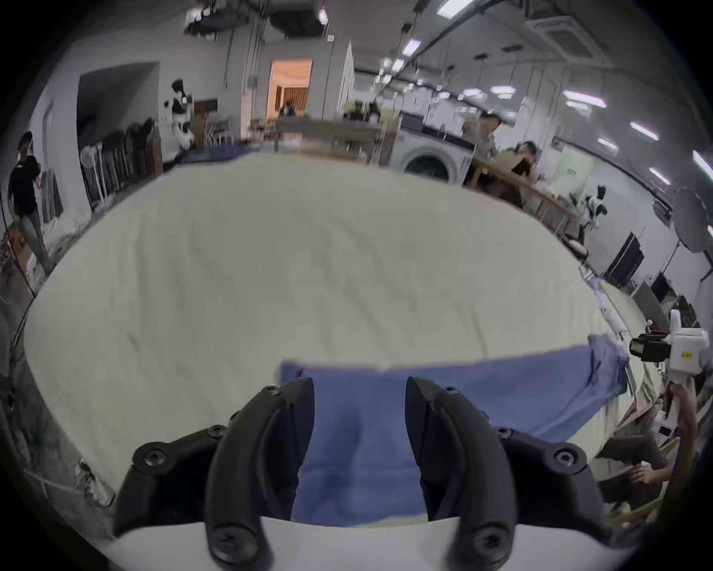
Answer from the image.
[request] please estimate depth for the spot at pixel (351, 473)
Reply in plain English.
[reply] Depth: 10.7 cm.
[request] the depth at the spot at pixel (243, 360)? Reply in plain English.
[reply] About 18.2 cm.
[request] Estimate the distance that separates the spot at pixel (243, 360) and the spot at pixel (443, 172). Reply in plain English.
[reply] Somewhere around 163.4 cm.
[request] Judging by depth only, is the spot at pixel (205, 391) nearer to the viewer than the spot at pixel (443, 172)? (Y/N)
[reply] Y
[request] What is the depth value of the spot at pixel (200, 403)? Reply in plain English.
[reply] 14.0 cm or so.
